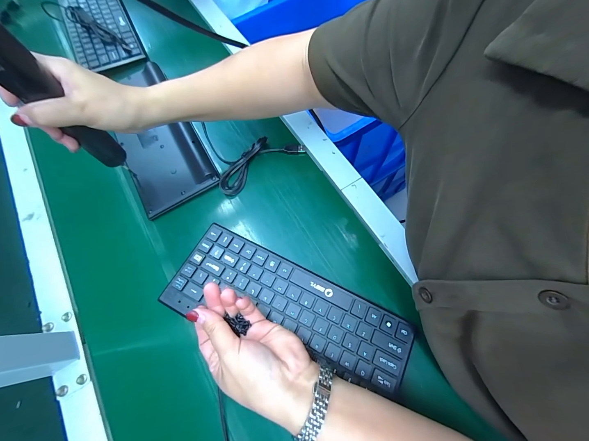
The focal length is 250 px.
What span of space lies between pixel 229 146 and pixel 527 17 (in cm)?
38.3

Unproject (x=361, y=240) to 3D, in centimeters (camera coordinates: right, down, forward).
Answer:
(9.8, 2.9, 36.7)

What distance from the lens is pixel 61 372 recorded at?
0.312 m

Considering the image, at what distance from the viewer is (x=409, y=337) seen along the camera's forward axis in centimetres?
30.1

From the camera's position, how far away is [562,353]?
15.0 cm

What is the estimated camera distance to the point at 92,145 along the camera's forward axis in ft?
1.042

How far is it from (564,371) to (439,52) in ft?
0.736

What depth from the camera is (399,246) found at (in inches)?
13.51

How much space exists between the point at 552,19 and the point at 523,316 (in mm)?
170

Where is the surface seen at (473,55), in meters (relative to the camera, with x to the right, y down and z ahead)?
(0.121, -0.111, 0.171)

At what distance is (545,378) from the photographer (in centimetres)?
16.1

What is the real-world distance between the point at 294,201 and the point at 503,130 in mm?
263

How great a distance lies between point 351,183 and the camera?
0.388 m

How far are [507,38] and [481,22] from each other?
0.092 ft

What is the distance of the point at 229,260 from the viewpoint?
0.343 metres

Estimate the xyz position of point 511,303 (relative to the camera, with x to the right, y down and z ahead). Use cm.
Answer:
(14.4, 5.5, 16.9)

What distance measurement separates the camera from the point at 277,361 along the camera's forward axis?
0.218 metres

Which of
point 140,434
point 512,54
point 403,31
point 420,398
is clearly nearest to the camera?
point 512,54

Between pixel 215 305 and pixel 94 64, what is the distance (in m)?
0.546

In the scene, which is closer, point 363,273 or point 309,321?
point 309,321

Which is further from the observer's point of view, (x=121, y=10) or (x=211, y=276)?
(x=121, y=10)

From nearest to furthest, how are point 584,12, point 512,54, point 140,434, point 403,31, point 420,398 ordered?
1. point 584,12
2. point 512,54
3. point 403,31
4. point 420,398
5. point 140,434

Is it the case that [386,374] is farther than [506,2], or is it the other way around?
[386,374]
